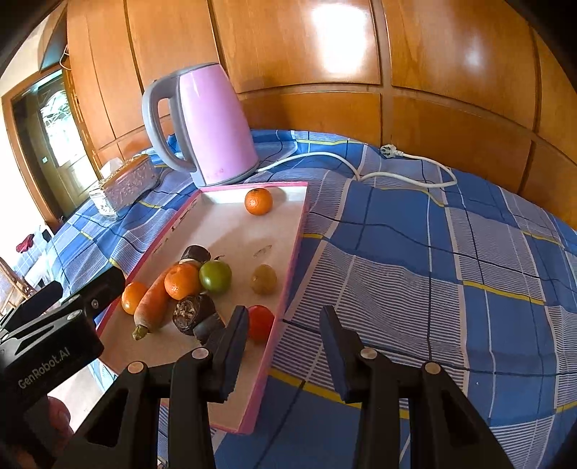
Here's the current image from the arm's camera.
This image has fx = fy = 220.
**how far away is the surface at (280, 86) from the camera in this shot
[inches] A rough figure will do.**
16 in

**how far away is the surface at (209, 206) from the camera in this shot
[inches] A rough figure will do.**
14 in

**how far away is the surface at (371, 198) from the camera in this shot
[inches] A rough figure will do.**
12 in

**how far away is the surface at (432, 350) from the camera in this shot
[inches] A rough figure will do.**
6 in

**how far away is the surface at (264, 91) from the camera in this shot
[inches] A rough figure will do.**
17 in

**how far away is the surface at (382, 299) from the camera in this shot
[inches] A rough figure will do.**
8 in

